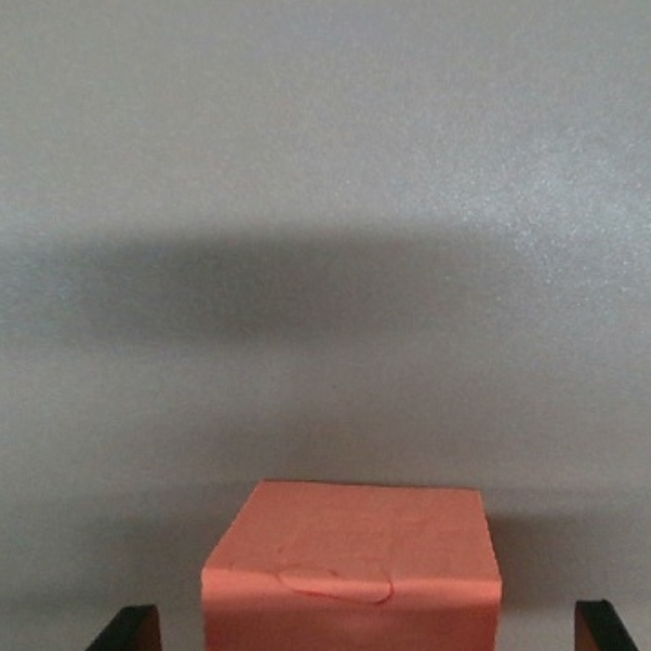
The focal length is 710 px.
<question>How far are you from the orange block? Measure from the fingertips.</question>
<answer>2.0 centimeters.</answer>
